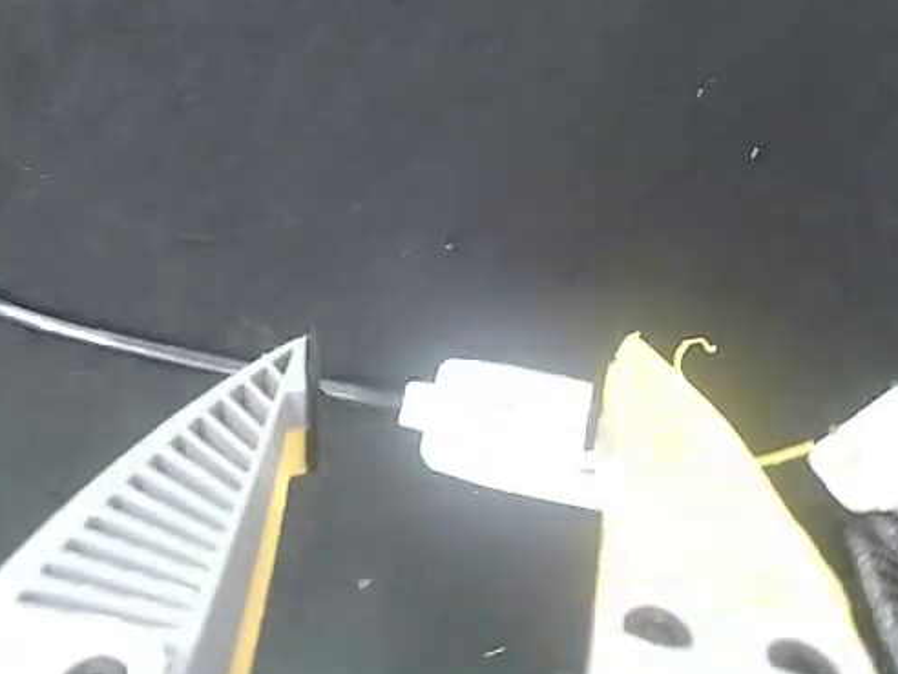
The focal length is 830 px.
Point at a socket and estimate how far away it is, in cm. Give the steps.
Pixel: (501, 421)
Edges: (496, 489), (521, 367)
Span in pixels = sqrt((521 - 496)**2 + (489 - 367)**2) = 125 px
True span ~ 3.0 cm
Depth = focal length * true span / span in pixels = 830 * 3.0 / 125 = 19.9 cm
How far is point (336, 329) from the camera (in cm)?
22.3
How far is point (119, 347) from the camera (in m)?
0.218
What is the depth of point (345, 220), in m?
0.227
